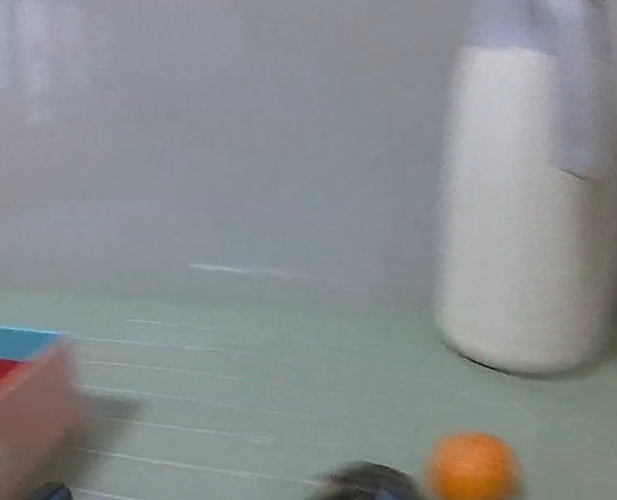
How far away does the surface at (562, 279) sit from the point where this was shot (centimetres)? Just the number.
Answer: 35.2
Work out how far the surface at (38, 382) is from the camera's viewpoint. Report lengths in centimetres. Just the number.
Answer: 26.7
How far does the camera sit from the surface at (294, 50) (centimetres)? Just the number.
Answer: 48.1
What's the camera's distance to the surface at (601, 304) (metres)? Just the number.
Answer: 0.372
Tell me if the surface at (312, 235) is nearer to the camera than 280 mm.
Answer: no
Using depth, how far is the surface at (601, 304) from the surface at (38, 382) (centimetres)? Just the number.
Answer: 35.0
